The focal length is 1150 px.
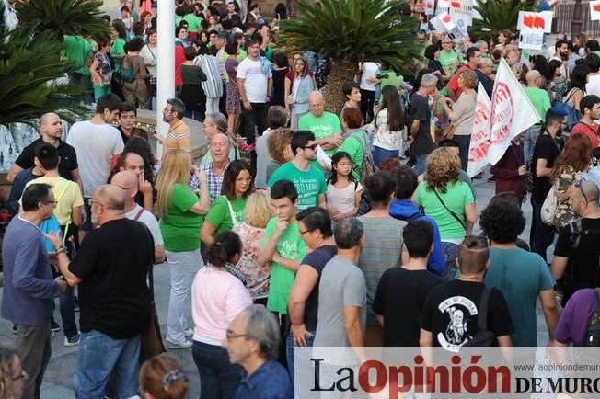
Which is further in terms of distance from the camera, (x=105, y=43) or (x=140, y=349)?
(x=105, y=43)

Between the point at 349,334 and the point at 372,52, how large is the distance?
8591mm

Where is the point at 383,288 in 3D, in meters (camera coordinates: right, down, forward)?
(0.49, 0.53, 6.85)

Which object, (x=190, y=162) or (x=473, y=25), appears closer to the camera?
(x=190, y=162)

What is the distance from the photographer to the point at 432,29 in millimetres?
24497

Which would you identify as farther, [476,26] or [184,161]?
[476,26]

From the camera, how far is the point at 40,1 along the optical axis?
55.2 feet

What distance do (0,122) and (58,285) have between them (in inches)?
168

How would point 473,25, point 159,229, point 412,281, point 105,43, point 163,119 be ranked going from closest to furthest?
point 412,281, point 159,229, point 163,119, point 105,43, point 473,25

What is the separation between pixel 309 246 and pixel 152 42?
11390 millimetres

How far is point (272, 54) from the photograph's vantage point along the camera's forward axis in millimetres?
18252

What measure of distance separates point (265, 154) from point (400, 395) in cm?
451

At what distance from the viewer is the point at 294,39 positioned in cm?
1494

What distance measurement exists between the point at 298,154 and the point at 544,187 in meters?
2.79

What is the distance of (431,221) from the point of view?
25.2ft

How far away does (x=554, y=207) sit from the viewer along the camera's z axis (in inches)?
402

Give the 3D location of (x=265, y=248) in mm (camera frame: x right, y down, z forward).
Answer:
(-228, 325, 7625)

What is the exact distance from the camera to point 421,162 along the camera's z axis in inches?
516

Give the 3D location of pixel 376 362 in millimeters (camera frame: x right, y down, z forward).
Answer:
(462, 982, 6942)

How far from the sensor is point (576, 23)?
36.6 m

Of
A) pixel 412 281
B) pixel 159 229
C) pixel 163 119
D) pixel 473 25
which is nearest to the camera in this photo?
pixel 412 281

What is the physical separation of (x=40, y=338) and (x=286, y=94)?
9277mm

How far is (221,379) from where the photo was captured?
22.9 feet
